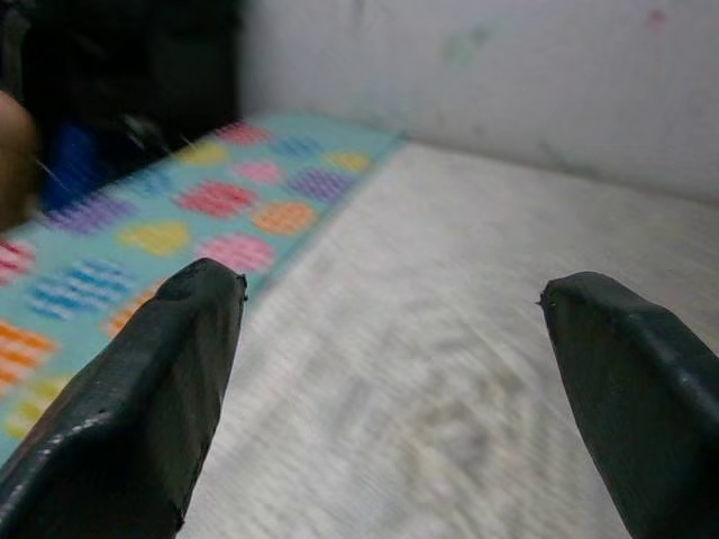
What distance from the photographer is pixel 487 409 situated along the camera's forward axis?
0.55 meters

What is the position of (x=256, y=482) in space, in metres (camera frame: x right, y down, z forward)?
(-0.102, 0.213, 0.452)

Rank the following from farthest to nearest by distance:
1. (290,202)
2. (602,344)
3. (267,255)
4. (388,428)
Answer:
(290,202)
(267,255)
(388,428)
(602,344)

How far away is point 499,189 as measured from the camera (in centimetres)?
108.5

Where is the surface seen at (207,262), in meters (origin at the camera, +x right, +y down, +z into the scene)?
(-0.031, -0.001, 0.092)

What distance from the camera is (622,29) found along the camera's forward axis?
3.421 ft

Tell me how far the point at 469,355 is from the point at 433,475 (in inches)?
7.52

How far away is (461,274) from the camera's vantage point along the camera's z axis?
781mm

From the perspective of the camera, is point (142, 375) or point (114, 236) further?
point (114, 236)

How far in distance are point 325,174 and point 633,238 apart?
2.209 ft

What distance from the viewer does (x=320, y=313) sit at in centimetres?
66.7

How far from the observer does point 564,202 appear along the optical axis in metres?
1.05

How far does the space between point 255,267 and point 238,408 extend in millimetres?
278

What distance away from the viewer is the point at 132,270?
716 mm

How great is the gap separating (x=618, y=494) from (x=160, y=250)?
0.79 metres

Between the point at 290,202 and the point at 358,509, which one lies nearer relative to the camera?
the point at 358,509

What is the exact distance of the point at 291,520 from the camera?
424mm

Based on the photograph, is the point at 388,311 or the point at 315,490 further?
the point at 388,311

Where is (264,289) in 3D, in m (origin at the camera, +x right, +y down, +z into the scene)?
(-0.147, 0.034, 0.704)

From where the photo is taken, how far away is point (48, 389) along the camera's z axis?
52.0cm

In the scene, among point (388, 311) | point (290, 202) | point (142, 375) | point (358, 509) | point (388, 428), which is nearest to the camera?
point (142, 375)

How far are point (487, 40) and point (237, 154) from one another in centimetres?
69.2

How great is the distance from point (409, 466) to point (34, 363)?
0.46 metres
